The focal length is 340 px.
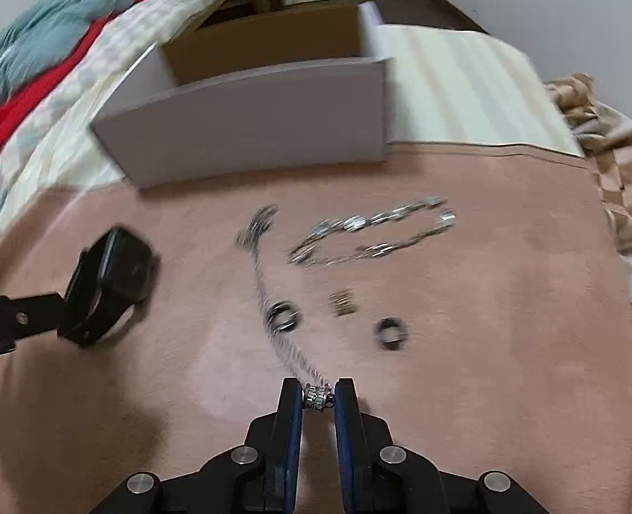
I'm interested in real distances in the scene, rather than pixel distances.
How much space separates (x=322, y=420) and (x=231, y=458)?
6.7cm

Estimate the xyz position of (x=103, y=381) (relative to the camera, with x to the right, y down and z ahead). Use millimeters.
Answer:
(-116, 64, 149)

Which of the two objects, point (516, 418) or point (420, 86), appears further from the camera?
point (420, 86)

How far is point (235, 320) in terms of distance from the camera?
0.521ft

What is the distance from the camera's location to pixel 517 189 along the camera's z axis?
18.1cm

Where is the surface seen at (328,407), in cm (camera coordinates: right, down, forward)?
(0.5, 6.1, 12.9)

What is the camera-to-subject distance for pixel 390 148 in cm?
21.1

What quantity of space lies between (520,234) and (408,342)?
9.2 cm

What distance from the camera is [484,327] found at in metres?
0.140

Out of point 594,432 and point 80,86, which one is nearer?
point 594,432

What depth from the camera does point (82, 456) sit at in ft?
0.414

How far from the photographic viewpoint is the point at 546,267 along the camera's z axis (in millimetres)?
152

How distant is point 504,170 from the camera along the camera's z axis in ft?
0.626

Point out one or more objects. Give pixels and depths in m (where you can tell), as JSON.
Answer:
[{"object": "silver link bracelet", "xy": [369, 236]}, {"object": "thin silver chain", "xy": [259, 280]}, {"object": "checkered bag", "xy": [617, 175]}, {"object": "pinkish cloth", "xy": [485, 313], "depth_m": 0.144}]

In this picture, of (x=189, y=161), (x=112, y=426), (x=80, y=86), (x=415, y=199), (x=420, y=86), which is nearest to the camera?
(x=112, y=426)

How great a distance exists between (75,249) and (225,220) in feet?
0.413

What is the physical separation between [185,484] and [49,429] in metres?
0.156

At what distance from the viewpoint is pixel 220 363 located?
0.148 meters
